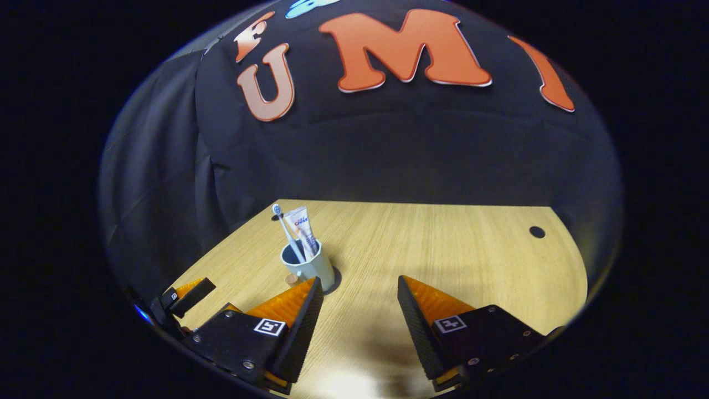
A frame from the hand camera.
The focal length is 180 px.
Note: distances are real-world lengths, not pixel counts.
Between point (459, 204) and point (399, 133), the distance is 28 cm.
distance from point (421, 190) to point (430, 315) is roughly 43 cm
In this image, the depth of point (430, 315) is roughly 8 cm.
Of the two, point (459, 204) and point (399, 133), the one nearest the camera is point (399, 133).
The distance from the camera to point (422, 101) is 30 cm.
